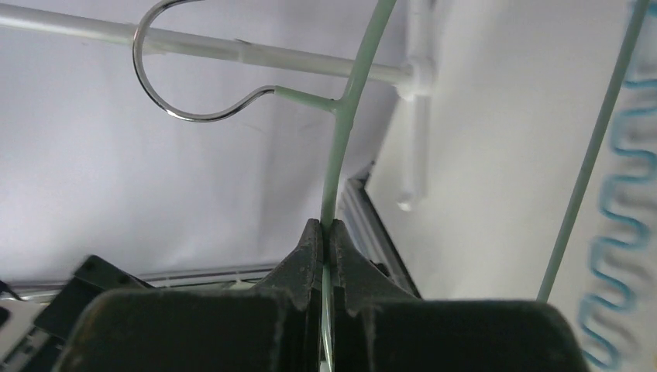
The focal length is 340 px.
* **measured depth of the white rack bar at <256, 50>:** 38 centimeters
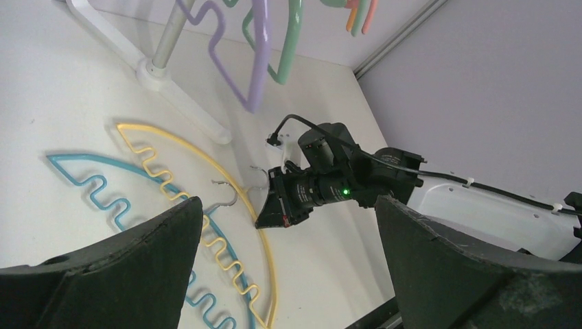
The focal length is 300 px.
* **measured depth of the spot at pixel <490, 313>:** 6 centimeters
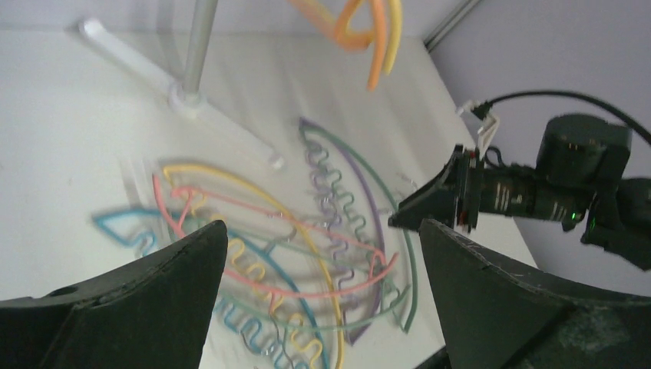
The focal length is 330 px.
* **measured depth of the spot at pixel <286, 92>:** 66 centimeters
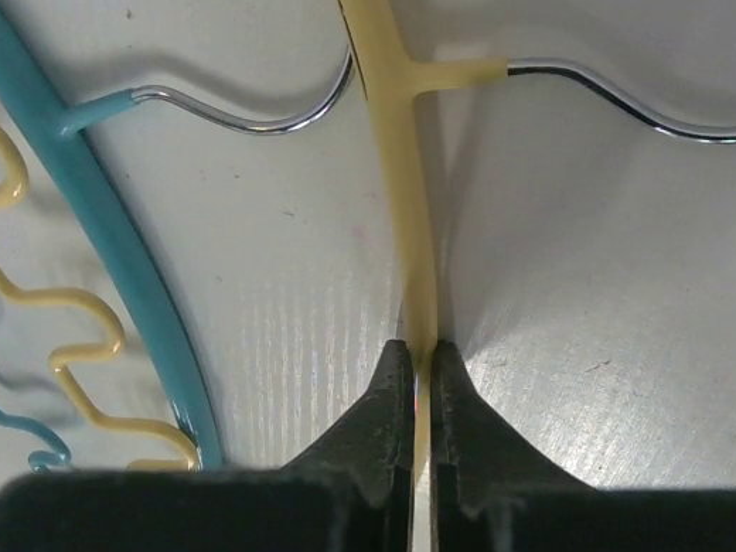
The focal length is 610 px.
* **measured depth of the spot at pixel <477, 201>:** 12 centimeters
